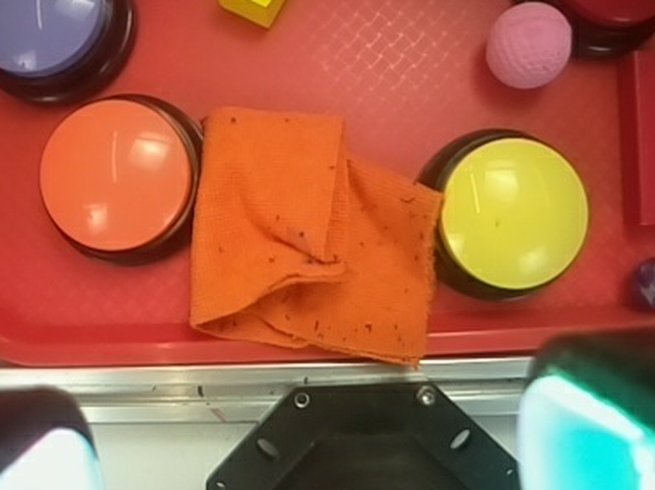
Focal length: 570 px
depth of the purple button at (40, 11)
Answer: Depth: 0.263 m.
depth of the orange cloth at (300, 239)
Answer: Depth: 0.262 m.
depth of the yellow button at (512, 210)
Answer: Depth: 0.269 m.
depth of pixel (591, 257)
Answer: Depth: 0.298 m.
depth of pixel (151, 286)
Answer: Depth: 0.288 m.
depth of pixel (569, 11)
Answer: Depth: 0.279 m.
